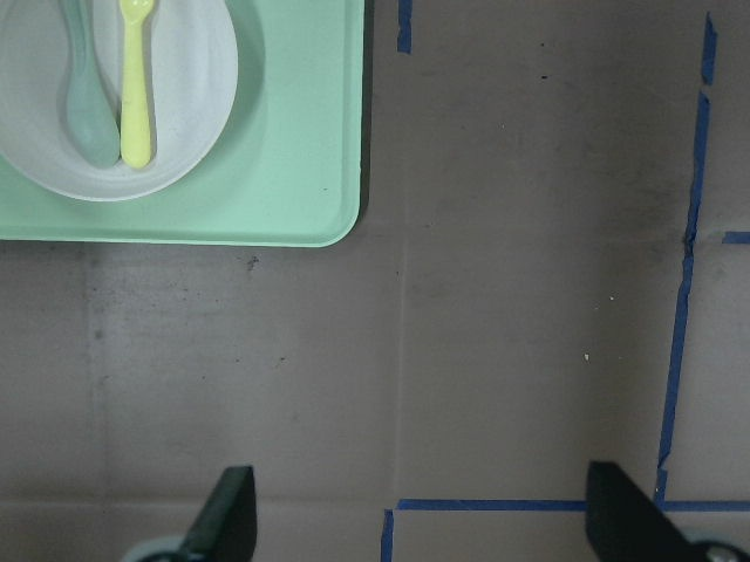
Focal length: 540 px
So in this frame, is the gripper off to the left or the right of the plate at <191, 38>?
right

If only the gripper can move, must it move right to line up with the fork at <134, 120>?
No.

